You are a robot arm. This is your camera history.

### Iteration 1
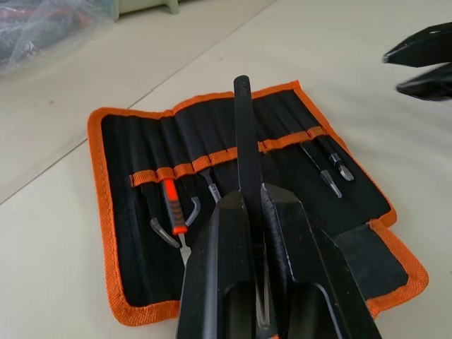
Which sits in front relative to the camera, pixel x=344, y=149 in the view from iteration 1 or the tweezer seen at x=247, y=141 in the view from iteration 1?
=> The tweezer seen at x=247, y=141 in the view from iteration 1.
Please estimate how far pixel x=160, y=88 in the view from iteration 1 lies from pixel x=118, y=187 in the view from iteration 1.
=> Just about 12.6 cm.

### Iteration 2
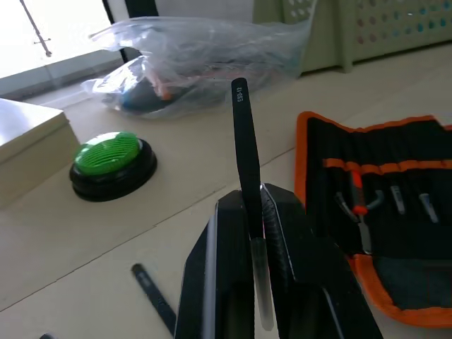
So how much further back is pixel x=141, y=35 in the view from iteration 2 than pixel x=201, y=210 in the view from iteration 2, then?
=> Close to 12.4 cm.

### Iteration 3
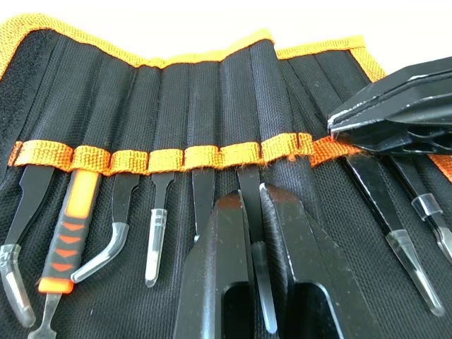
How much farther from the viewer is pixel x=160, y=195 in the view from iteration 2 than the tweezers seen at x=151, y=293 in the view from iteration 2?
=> Something like 7.9 cm.
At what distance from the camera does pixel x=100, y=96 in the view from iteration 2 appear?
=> About 42.5 cm.
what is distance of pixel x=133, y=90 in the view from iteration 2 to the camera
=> About 37.8 cm.
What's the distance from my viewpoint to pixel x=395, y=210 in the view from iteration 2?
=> Pixel x=395, y=210 in the view from iteration 2 sits about 20.0 cm away.
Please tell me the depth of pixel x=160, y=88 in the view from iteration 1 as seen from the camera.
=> Its depth is about 28.2 cm.
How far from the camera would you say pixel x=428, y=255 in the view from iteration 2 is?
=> Estimated at 17.1 cm.
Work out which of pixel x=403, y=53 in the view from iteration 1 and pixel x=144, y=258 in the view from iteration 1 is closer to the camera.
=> Pixel x=144, y=258 in the view from iteration 1 sits closer.
